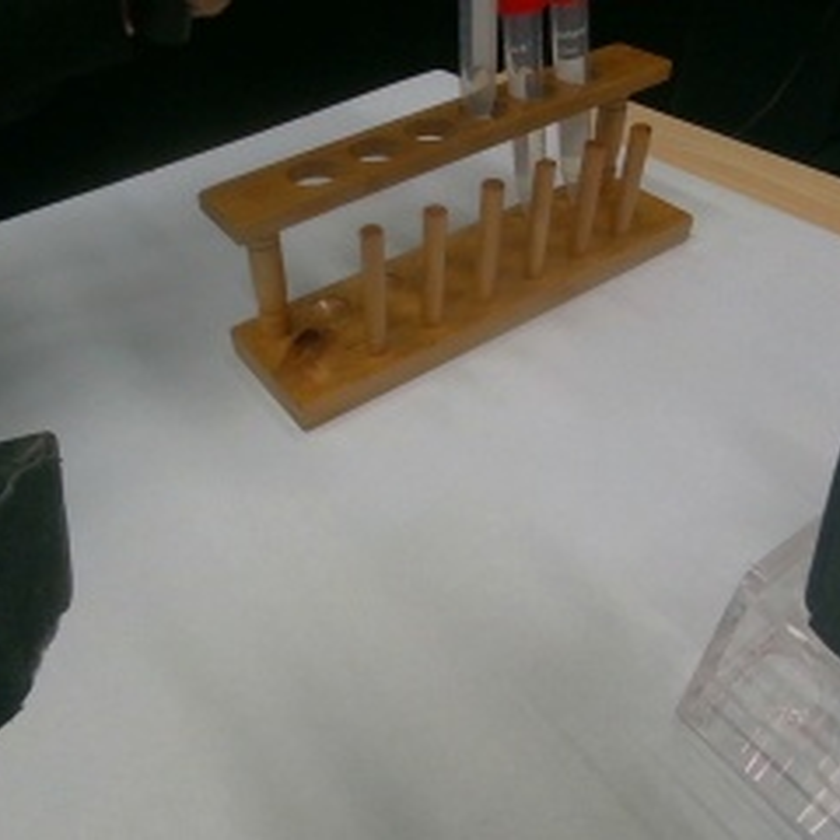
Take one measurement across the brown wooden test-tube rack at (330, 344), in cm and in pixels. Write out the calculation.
Actual size ≈ 19.2 cm
Opposite edges: (261, 306), (642, 166)
Size in the image = sqrt((642 - 261)^2 + (306 - 166)^2) = 406 px
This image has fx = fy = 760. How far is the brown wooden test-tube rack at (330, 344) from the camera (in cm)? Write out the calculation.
Depth = focal length * actual size / size in the image = 760 * 19.2 / 406 = 35.9 cm
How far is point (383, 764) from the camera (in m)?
0.223
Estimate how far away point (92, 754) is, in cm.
22.9
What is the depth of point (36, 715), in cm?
23.9
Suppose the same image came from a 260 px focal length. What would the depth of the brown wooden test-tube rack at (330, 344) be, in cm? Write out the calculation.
Depth = focal length * actual size / size in the image = 260 * 19.2 / 406 = 12.3 cm
